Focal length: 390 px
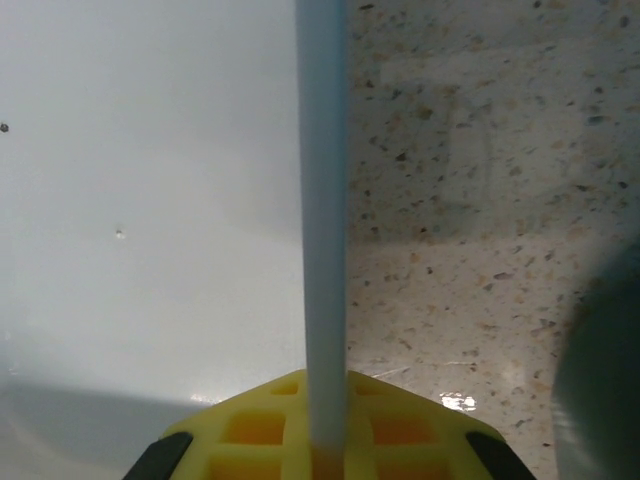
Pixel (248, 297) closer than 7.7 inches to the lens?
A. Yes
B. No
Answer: A. Yes
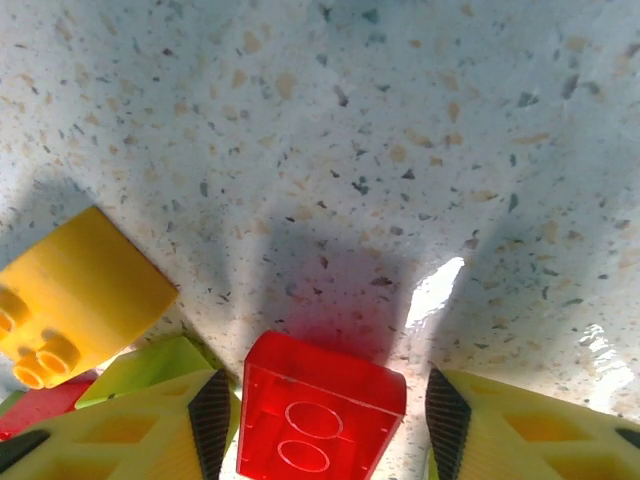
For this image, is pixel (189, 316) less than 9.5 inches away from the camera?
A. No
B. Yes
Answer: B. Yes
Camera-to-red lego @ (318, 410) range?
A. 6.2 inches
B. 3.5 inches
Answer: B. 3.5 inches
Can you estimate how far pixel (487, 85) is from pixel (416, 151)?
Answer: 0.6 inches.
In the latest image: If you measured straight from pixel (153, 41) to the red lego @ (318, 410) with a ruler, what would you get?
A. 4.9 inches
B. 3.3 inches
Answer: B. 3.3 inches
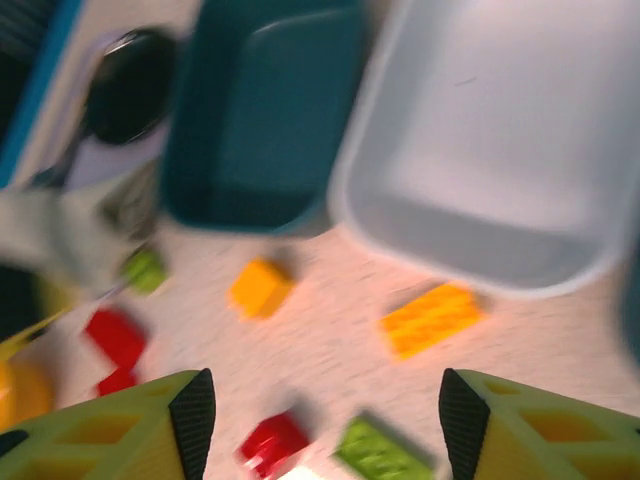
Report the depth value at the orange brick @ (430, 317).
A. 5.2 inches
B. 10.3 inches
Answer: B. 10.3 inches
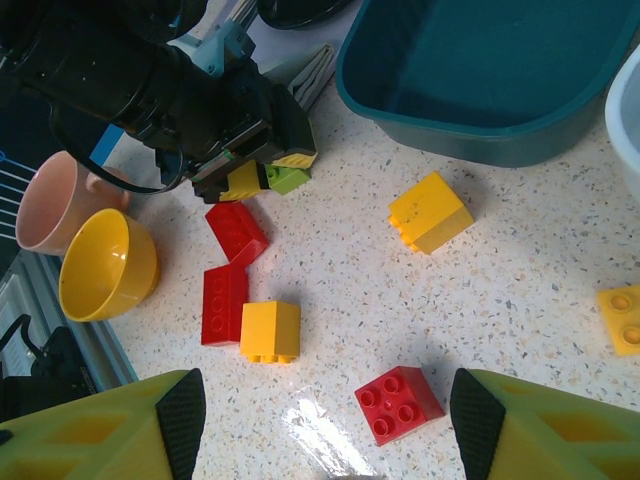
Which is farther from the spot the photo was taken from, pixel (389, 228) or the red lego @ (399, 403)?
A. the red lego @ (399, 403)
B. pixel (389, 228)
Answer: B. pixel (389, 228)
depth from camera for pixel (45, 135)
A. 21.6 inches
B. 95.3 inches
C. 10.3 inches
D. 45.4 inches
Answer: A. 21.6 inches
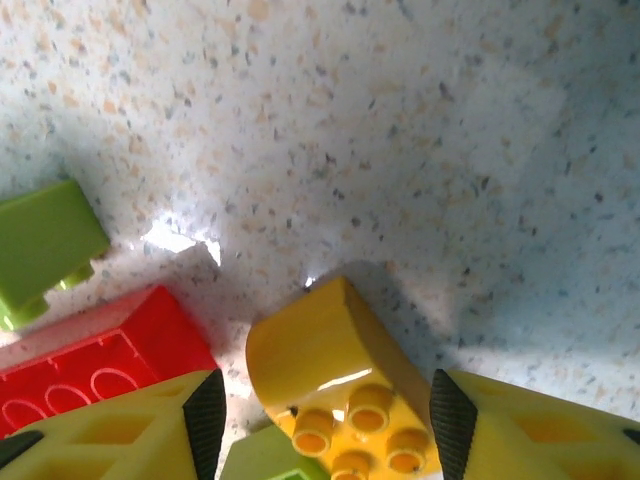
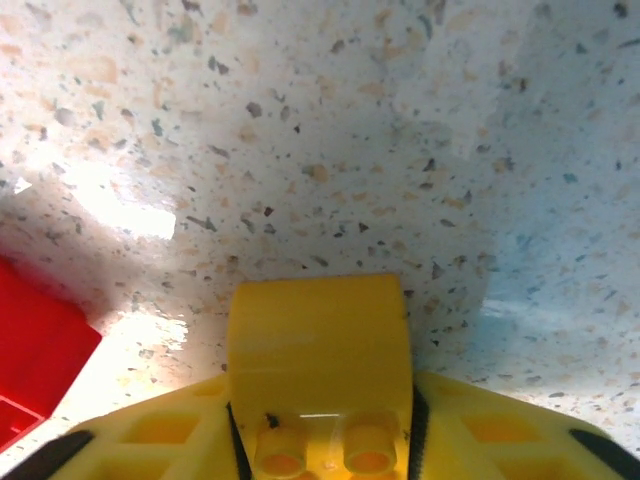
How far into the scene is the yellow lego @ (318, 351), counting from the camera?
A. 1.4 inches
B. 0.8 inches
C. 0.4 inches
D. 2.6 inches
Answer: D. 2.6 inches
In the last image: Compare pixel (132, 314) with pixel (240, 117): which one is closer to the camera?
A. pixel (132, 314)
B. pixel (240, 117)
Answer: B. pixel (240, 117)
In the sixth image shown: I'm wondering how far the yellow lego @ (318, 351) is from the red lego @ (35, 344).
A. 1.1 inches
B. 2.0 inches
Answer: B. 2.0 inches
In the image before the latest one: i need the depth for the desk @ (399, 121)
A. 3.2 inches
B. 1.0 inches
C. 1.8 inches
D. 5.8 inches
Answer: A. 3.2 inches
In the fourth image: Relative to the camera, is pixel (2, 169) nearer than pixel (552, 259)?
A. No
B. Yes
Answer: A. No
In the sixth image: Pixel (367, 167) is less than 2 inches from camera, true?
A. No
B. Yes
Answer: A. No
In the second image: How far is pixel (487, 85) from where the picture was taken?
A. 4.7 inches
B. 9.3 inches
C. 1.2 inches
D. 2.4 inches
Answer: D. 2.4 inches
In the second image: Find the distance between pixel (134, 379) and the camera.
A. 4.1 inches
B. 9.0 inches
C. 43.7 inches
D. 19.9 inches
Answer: A. 4.1 inches
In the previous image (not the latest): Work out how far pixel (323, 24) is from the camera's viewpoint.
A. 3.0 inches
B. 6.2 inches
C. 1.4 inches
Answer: A. 3.0 inches
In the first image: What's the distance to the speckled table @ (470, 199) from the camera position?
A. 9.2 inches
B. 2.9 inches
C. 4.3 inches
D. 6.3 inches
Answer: C. 4.3 inches
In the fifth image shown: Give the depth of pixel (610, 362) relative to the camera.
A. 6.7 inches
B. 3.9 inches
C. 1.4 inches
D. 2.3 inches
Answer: B. 3.9 inches
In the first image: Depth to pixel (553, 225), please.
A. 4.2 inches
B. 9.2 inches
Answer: A. 4.2 inches
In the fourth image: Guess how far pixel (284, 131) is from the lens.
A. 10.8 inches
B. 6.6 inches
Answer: A. 10.8 inches
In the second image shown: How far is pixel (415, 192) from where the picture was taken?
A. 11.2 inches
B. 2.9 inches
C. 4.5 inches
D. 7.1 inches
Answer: B. 2.9 inches
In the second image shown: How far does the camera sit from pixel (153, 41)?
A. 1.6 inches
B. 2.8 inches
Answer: B. 2.8 inches
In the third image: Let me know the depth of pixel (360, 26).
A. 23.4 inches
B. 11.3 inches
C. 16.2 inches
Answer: B. 11.3 inches
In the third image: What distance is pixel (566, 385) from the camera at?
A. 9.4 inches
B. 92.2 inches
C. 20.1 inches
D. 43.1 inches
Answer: A. 9.4 inches
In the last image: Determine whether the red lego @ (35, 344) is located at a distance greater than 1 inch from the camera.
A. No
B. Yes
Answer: B. Yes
